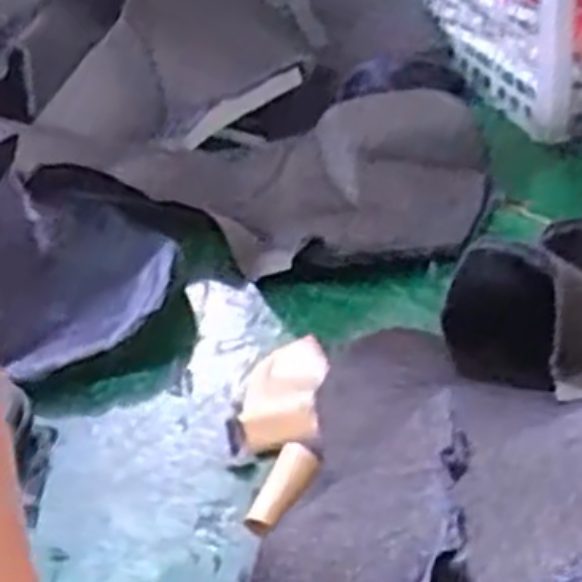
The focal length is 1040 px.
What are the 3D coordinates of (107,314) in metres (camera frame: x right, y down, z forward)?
(-0.127, 0.015, 0.733)

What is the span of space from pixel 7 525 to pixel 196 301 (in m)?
0.497

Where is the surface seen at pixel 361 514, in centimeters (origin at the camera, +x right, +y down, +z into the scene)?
(2.8, 8.8, 42.1)

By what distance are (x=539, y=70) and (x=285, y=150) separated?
0.789 feet

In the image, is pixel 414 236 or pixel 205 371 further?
pixel 414 236

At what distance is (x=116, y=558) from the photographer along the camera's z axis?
604 millimetres

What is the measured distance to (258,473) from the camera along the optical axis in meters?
0.638

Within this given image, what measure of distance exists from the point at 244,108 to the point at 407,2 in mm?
266

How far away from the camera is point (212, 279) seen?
787 millimetres

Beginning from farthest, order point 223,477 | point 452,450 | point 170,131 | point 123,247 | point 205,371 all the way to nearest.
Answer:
1. point 170,131
2. point 123,247
3. point 205,371
4. point 223,477
5. point 452,450

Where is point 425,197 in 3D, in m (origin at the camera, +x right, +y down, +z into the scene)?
(0.106, -0.073, 0.813)

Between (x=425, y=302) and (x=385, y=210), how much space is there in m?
0.105

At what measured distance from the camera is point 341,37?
1.076 meters

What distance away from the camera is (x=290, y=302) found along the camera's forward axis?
76.5 centimetres

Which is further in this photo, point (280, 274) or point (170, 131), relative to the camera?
point (170, 131)

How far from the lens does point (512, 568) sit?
0.359 metres

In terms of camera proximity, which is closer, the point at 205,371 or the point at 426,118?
the point at 205,371

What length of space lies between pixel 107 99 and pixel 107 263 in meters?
0.214

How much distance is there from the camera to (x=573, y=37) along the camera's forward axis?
0.841m

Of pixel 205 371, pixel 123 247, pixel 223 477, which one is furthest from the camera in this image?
pixel 123 247

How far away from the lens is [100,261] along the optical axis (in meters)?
0.792

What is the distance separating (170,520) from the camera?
622mm

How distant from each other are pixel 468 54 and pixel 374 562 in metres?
0.673
